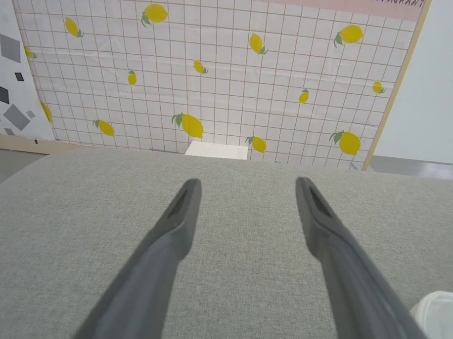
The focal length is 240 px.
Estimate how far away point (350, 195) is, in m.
0.340
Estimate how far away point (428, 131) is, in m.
1.020
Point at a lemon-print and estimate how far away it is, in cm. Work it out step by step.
Location: (192, 126)
Endpoints: (176, 114), (202, 134)
Size in pixels = √((202 − 176)² + (134 − 114)²) = 33 px
Actual size ≈ 12.0 cm
Depth = focal length × actual size / size in pixels = 240 × 12.0 / 33 = 87.3 cm
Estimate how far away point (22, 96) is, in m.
0.906
